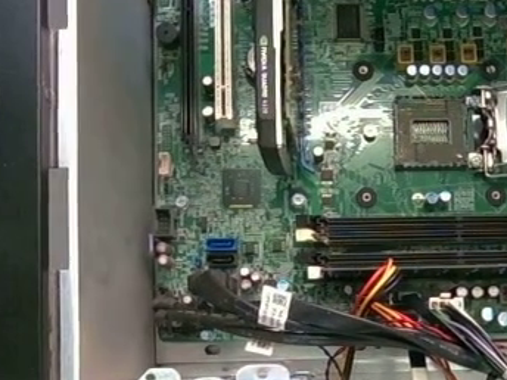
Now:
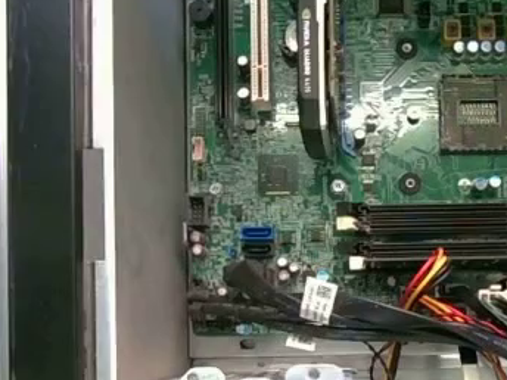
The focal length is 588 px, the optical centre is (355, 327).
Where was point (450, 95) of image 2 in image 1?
[404, 114]
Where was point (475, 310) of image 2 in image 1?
[424, 316]
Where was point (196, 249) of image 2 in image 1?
[162, 259]
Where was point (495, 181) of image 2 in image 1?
[446, 196]
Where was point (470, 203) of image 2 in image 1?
[423, 216]
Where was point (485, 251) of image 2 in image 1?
[436, 261]
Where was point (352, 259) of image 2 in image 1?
[311, 269]
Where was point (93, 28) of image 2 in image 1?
[59, 58]
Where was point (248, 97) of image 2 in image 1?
[212, 116]
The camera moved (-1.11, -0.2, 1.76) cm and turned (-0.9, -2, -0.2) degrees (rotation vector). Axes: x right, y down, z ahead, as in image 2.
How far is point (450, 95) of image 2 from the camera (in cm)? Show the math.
Same point in image 1: (404, 114)
Lens distortion: small
With the camera's turn undone = (404, 114) rotated by (0.9, 2, 0.2) degrees = (426, 103)
Shift in x = 426 - 450 = -24 px
Pixels from centre = 426 - 355 = 71 px
Depth = (focal length · move right - pixels from centre · move ahead) / shift = (588 · (-1.11) - 71 · 1.76) / (-24) = (-652.68 - 124.96) / (-24) = -777.64 / (-24) = 32.4 cm
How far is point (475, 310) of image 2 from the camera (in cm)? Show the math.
Same point in image 1: (424, 316)
Lens distortion: small
With the camera's turn undone = (424, 316) rotated by (0.9, 2, 0.2) degrees = (445, 307)
Shift in x = 445 - 475 = -30 px
Pixels from centre = 445 - 355 = 90 px
Depth = (focal length · move right - pixels from centre · move ahead) / shift = (588 · (-1.11) - 90 · 1.76) / (-30) = (-652.68 - 158.4) / (-30) = -811.08 / (-30) = 27.0 cm
